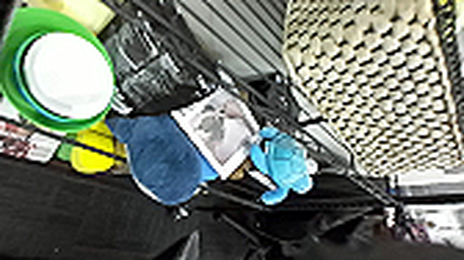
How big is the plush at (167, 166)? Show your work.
Actual size ≈ 23.5 cm
Endpoints: (128, 118), (191, 196)
Size in the image = √((191 - 128)² + (196 - 118)²) = 100 px
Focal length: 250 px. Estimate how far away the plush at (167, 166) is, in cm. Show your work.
Depth = focal length · actual size / size in the image = 250 · 23.5 / 100 = 58.8 cm
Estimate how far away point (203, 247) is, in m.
1.459
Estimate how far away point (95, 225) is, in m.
1.050
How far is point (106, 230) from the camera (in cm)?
107.8
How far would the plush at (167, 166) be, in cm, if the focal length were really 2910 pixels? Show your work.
Depth = focal length · actual size / size in the image = 2910 · 23.5 / 100 = 683.9 cm
